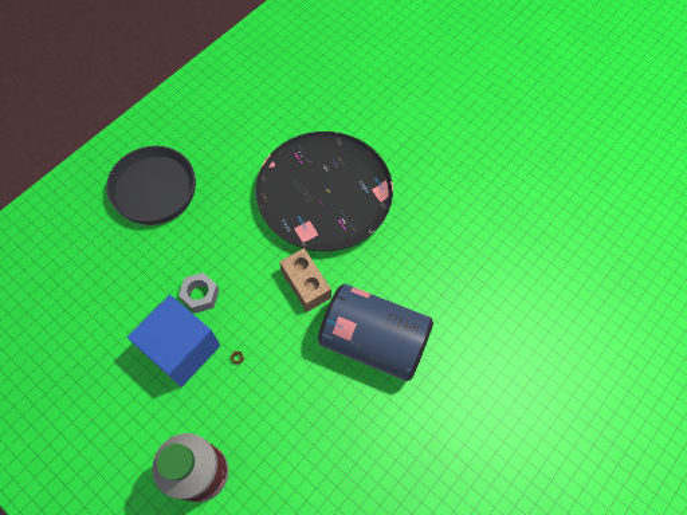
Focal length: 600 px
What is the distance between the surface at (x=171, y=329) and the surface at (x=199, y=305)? 6.2 cm
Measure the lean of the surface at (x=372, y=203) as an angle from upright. 88 deg
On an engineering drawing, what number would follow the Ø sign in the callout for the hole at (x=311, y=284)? 1.7 cm
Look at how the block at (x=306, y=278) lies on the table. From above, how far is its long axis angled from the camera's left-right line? 58 deg
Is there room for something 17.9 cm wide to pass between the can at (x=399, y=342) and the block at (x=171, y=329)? nope
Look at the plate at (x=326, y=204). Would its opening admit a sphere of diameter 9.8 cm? yep
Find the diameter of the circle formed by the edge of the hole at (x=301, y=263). 1.7 cm
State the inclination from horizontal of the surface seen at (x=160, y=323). 0 deg
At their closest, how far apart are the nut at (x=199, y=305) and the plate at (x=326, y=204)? 9.3 cm
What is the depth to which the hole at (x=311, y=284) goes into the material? 1.3 cm
